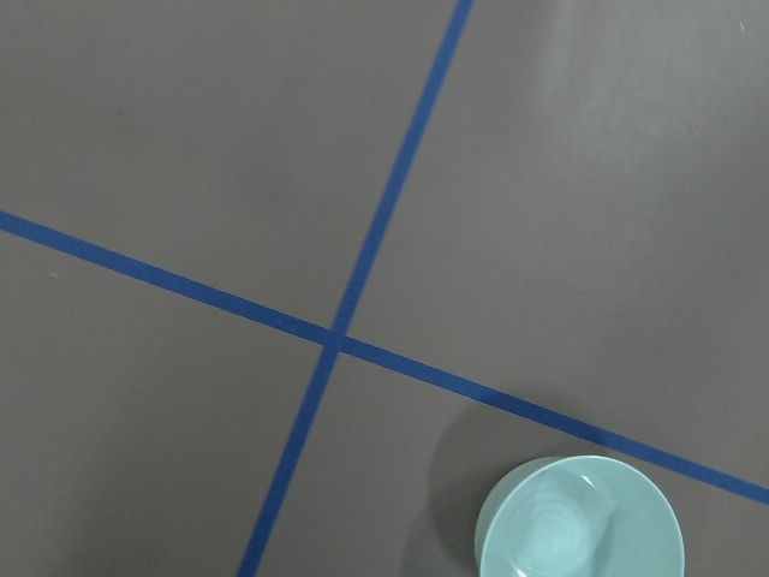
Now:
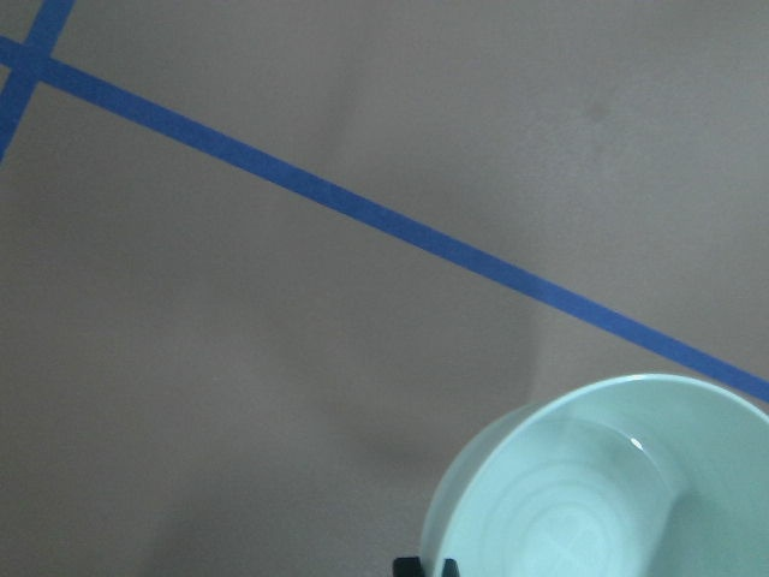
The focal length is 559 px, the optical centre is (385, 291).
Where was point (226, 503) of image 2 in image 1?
out of view
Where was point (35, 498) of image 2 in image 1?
out of view
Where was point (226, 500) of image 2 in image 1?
out of view
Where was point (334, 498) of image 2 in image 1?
out of view
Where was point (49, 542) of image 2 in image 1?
out of view
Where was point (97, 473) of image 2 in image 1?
out of view
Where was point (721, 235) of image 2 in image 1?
out of view
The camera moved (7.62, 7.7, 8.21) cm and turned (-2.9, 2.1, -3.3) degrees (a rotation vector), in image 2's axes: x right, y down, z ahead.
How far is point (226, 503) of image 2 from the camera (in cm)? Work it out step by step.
Match in image 1: out of view, so can't triangulate
Depth by eye ≈ 22.8 cm
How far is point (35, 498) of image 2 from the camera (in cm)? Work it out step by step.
Match in image 1: out of view, so can't triangulate
Depth by eye ≈ 21.4 cm
